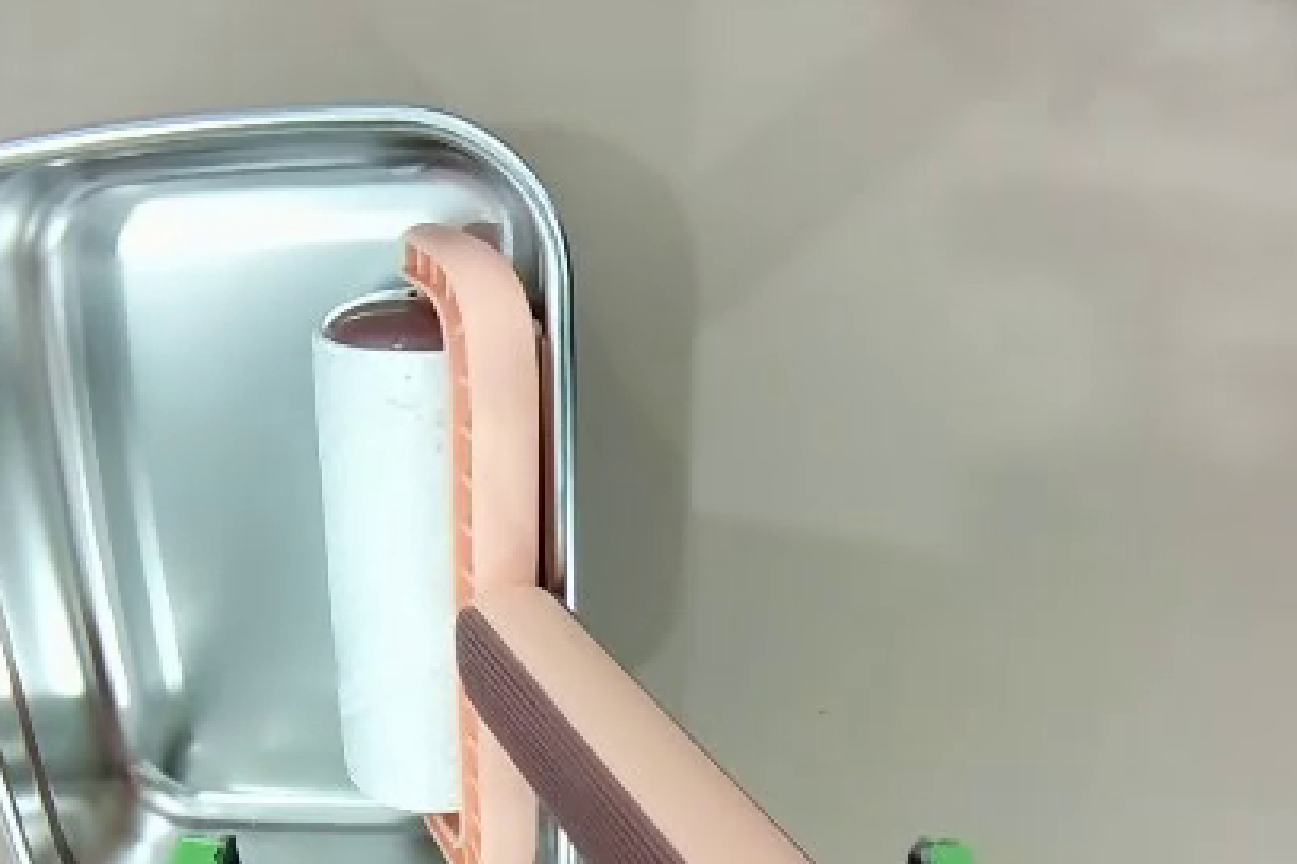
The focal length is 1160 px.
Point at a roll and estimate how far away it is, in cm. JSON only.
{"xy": [380, 361], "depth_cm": 19.9}
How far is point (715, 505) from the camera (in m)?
0.26
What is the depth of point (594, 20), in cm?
21.8
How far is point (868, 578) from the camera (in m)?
0.27
